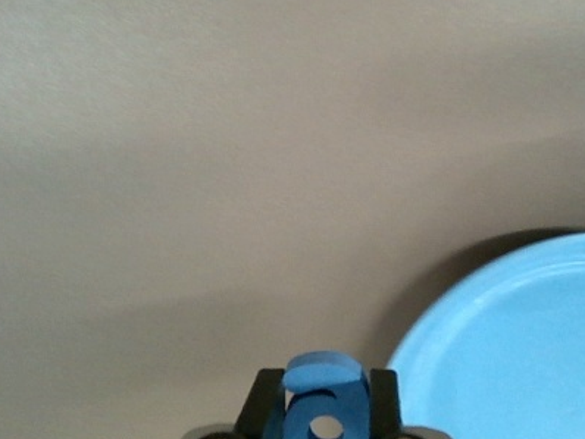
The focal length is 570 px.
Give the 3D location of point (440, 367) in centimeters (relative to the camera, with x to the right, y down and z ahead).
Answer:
(6.8, 6.9, 25.9)

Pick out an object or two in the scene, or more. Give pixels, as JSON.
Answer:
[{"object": "blue letter", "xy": [325, 416]}]

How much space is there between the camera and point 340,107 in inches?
9.41

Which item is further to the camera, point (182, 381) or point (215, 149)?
point (182, 381)

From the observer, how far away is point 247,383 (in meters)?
0.28

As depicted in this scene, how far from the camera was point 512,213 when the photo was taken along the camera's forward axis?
0.24 metres

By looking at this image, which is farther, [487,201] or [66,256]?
[66,256]

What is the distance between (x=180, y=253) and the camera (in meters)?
0.26

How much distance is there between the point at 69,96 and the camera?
0.25 metres

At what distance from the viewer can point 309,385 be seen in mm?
153

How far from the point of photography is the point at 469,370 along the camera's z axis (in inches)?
10.27

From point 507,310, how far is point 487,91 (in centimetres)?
9.9

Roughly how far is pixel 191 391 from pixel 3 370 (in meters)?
0.09

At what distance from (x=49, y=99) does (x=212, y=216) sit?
8.3cm

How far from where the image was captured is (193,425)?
0.947 feet

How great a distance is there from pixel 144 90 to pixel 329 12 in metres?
0.08

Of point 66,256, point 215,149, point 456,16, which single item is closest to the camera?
point 456,16

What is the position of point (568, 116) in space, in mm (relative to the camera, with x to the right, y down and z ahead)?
(118, -44, 230)
